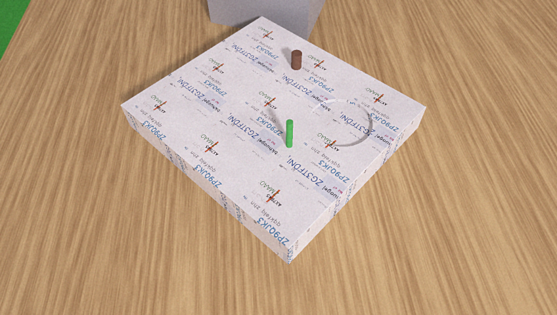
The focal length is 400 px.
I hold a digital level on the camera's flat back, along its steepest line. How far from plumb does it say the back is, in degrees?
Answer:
Approximately 53°
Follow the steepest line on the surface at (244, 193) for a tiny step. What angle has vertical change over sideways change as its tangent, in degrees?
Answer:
Approximately 0°
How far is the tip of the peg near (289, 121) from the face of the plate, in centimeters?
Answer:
Approximately 2.4 centimeters
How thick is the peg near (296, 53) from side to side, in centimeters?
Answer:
Approximately 0.8 centimeters
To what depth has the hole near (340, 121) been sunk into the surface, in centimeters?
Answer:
Approximately 0.3 centimeters
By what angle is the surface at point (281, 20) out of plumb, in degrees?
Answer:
Approximately 0°
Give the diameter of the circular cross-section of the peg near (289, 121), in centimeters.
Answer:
Approximately 0.5 centimeters
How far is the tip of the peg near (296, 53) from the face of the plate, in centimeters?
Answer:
Approximately 1.4 centimeters
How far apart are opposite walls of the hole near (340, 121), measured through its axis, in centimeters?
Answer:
Approximately 4.6 centimeters
